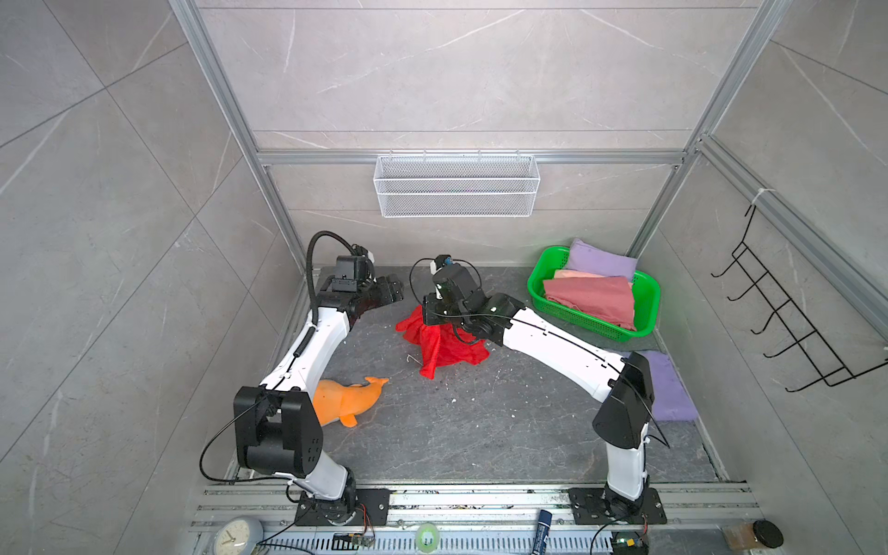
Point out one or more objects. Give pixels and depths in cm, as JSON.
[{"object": "black wire hook rack", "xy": [791, 328], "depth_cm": 67.2}, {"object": "green plastic basket", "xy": [646, 292], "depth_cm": 105.7}, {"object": "purple t shirt in basket", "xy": [582, 256], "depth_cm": 109.3}, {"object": "pink folded t shirt", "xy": [610, 300], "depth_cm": 100.4}]
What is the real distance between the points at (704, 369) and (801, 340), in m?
0.307
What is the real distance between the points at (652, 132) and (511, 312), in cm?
72.2
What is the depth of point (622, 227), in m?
1.139
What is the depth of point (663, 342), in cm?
108.8
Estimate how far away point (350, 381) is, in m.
0.956
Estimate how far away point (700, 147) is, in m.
0.882
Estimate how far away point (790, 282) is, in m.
0.686
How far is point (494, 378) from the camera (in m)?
0.956
